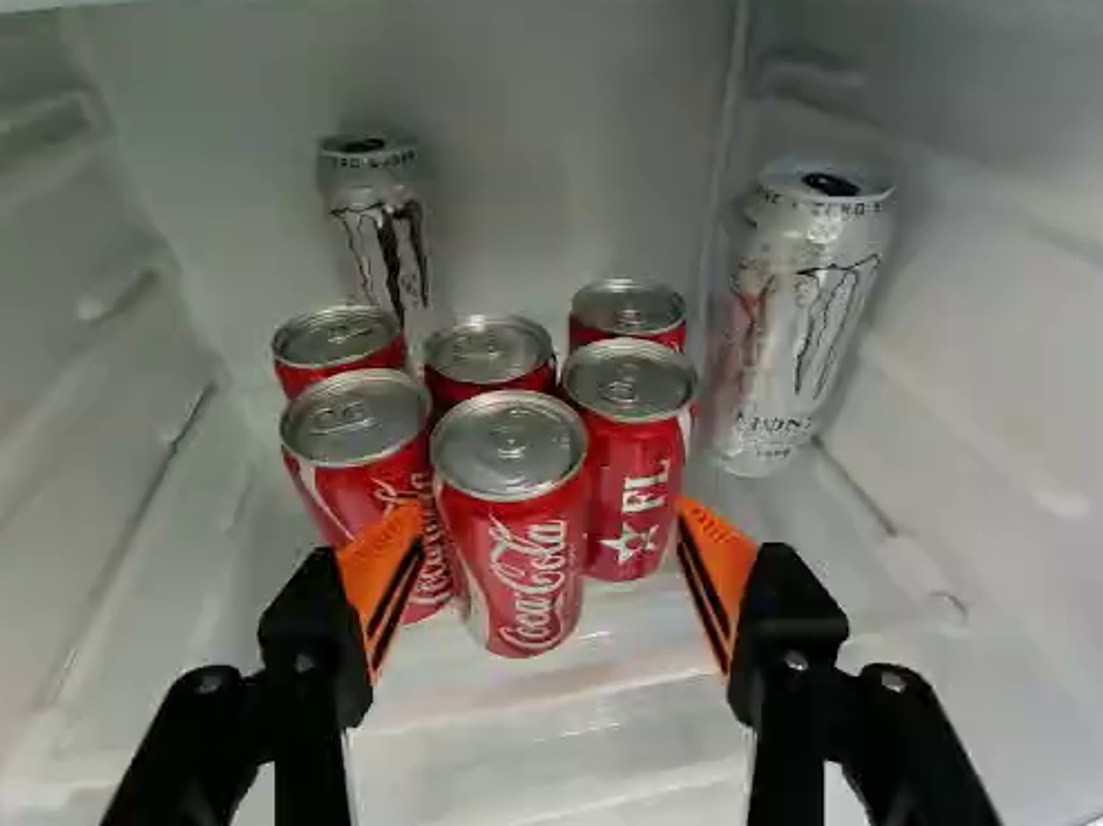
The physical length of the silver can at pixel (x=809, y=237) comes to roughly 15.7 centimetres.
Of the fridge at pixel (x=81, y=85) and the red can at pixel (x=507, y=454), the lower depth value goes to the red can.
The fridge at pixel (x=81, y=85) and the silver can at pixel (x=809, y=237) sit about 36.5 centimetres from each other.
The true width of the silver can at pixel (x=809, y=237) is 6.5 centimetres.
